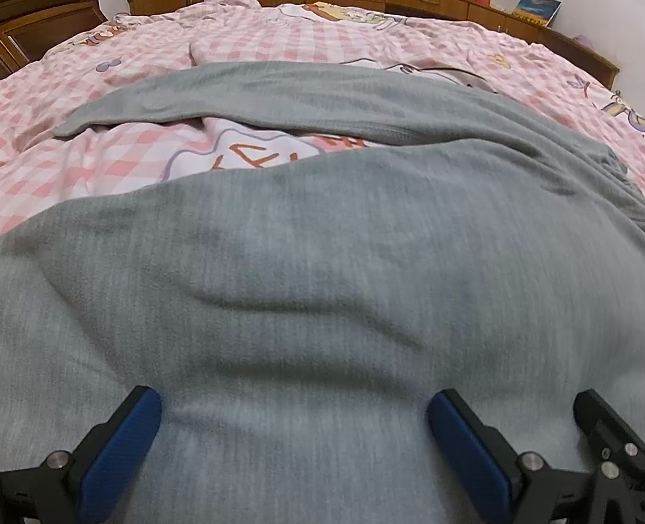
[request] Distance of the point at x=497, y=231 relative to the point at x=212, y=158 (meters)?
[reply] 0.131
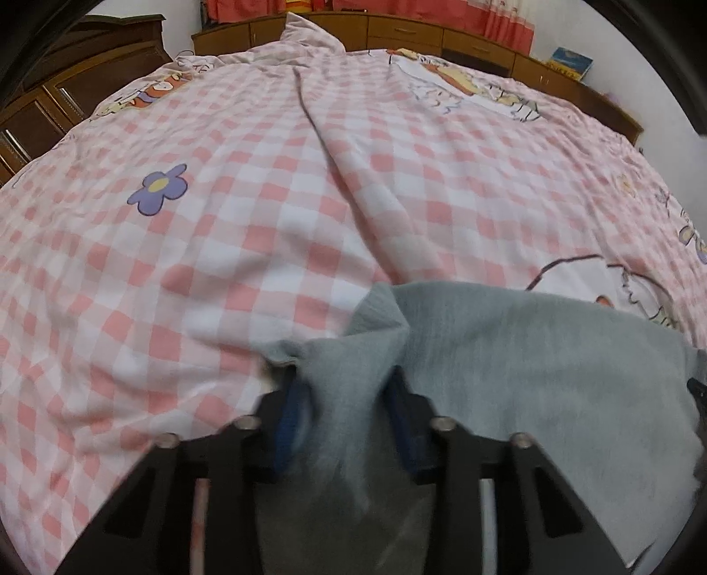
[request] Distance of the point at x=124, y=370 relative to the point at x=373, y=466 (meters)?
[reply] 0.125
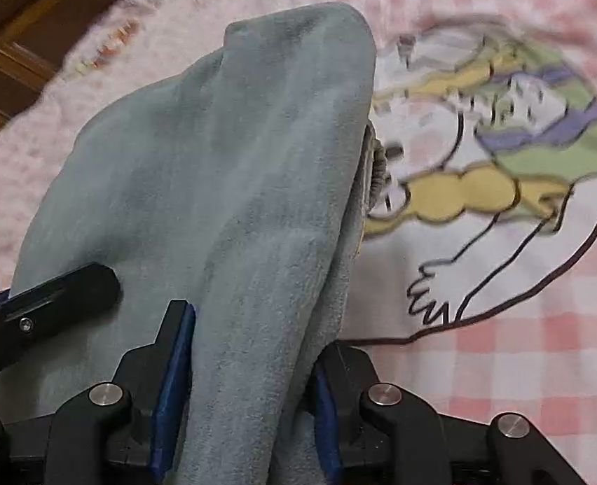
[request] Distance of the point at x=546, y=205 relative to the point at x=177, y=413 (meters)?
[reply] 0.187
